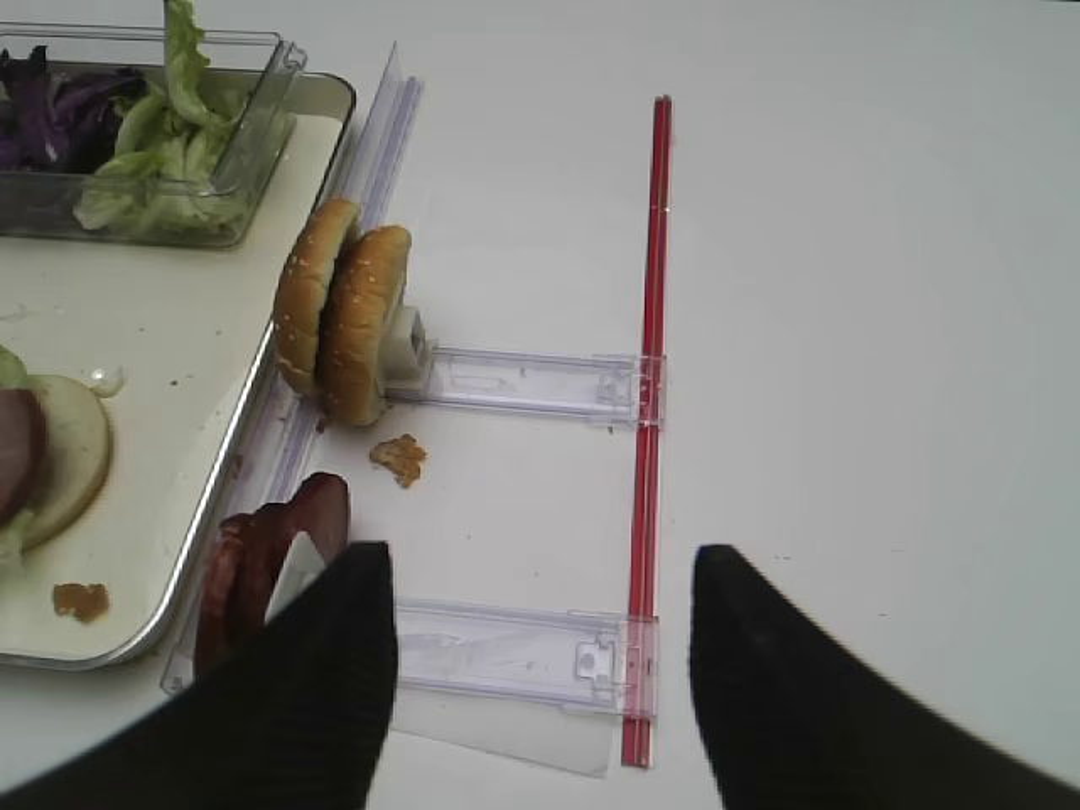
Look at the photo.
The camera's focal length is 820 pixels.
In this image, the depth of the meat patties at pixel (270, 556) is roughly 29.6 cm.
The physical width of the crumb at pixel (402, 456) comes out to 2.5 cm.
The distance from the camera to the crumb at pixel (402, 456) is 38.0 cm.
